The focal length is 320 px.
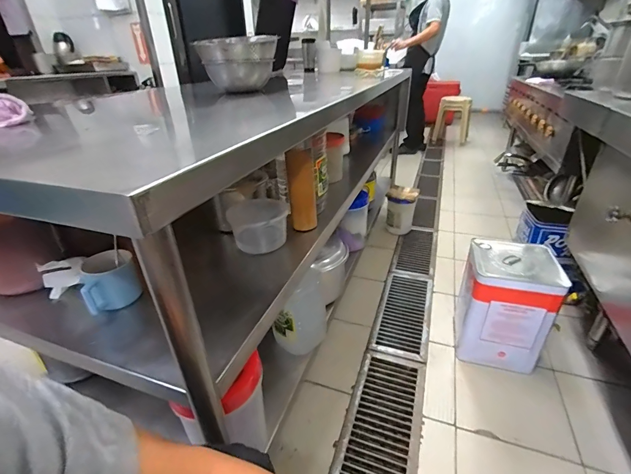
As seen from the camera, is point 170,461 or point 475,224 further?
point 475,224

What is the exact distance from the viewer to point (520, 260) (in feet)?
3.35

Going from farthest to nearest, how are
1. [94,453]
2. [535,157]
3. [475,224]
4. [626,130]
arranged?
1. [535,157]
2. [475,224]
3. [626,130]
4. [94,453]

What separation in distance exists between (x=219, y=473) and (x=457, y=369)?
39.47 inches

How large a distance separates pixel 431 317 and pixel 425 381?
316 mm

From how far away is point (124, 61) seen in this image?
230.1cm

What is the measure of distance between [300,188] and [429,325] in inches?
32.11

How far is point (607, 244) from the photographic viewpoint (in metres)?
0.87

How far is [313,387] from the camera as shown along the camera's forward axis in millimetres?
1015

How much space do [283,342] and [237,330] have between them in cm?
42.6

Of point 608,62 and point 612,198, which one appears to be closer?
point 612,198

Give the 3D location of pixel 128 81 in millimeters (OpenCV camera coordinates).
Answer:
(-1352, -1121, 2328)

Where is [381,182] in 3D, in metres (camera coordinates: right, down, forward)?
(0.413, -0.339, 2.016)

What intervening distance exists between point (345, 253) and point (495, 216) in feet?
4.85

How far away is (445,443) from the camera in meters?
0.89

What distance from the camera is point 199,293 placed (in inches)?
36.24

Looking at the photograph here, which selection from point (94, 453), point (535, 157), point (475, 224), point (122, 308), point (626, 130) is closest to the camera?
point (94, 453)

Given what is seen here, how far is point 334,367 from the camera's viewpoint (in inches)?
42.59

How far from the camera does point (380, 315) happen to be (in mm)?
1326

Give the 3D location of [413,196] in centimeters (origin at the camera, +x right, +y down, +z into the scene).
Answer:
(54.9, -22.6, 181.1)

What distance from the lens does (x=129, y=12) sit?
7.222 feet

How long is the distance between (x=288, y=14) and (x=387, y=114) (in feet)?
2.48

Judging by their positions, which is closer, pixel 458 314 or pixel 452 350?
pixel 452 350
